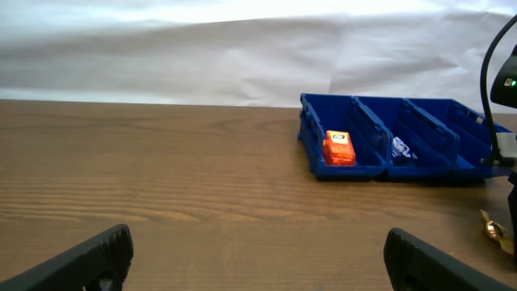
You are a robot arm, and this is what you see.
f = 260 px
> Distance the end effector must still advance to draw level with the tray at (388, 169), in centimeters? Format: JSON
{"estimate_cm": 25.9}
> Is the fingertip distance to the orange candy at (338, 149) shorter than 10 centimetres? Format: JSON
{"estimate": false}
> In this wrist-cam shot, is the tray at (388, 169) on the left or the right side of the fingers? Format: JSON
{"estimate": "right"}
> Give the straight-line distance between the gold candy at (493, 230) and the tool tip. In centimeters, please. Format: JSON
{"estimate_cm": 37.1}
